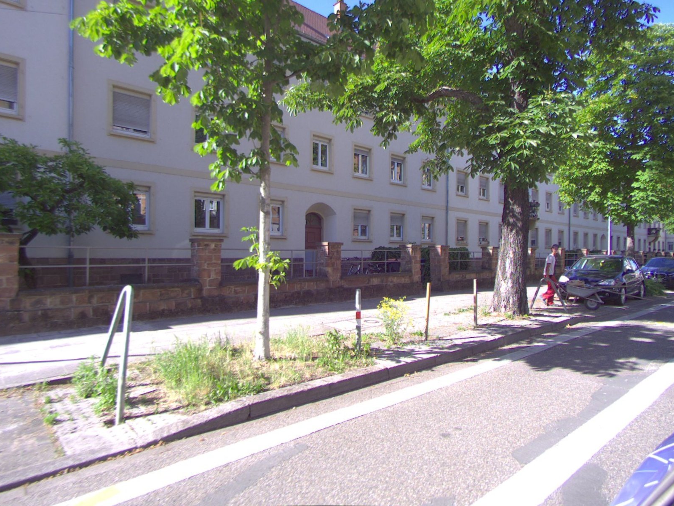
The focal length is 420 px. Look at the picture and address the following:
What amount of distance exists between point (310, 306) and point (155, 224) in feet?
22.9

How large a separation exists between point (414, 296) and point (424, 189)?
40.9ft

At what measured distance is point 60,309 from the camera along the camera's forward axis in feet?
23.3

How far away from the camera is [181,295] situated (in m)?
8.62

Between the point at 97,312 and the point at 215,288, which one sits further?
the point at 215,288

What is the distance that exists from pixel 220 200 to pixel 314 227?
508 cm

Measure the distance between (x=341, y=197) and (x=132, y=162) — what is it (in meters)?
9.27

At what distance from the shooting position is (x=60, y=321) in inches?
280

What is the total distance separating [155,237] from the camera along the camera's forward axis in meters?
14.0

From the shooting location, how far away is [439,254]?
14894 millimetres

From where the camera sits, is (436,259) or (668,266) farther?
(668,266)

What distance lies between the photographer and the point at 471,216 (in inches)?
1075

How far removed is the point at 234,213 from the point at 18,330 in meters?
9.70

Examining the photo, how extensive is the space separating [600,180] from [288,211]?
12.8 metres

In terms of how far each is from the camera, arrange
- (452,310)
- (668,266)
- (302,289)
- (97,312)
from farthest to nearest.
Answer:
(668,266), (302,289), (452,310), (97,312)

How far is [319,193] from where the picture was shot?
1883cm

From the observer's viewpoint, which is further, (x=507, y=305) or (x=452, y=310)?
(x=452, y=310)

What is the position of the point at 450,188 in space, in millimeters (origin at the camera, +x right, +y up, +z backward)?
(6875, 3787, -25629)

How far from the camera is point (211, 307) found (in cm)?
896

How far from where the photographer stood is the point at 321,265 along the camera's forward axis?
37.9 feet

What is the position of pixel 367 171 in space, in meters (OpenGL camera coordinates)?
(1.56, 3.95, -21.11)

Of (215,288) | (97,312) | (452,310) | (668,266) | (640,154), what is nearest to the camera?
(97,312)

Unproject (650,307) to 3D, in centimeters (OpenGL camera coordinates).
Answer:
(883, -147, -1202)
